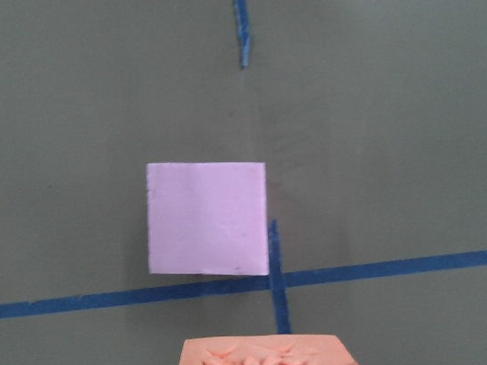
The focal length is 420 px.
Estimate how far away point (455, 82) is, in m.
0.274
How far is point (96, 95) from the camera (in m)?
0.281
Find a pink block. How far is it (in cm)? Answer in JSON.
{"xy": [208, 207], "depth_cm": 21.9}
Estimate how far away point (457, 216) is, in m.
0.272
